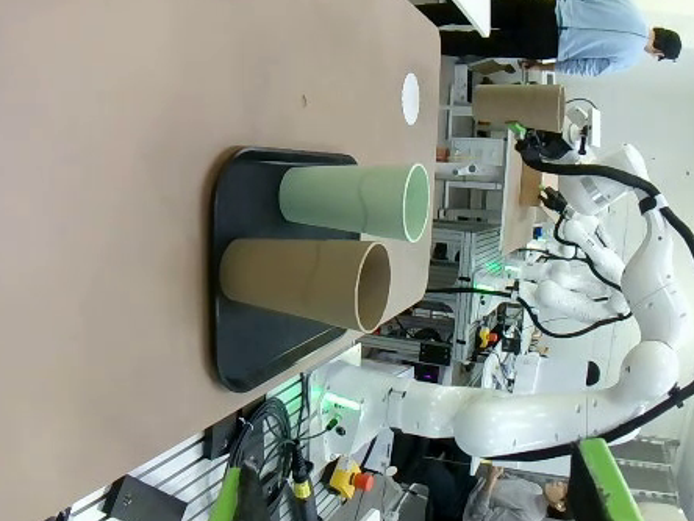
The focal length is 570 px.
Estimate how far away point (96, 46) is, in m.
0.37
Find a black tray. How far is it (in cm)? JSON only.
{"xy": [257, 344], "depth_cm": 64.2}
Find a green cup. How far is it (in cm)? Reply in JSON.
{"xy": [382, 201], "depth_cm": 58.1}
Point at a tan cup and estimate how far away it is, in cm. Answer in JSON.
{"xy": [325, 282], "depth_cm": 50.1}
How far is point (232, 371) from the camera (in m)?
0.60
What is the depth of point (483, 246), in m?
2.61
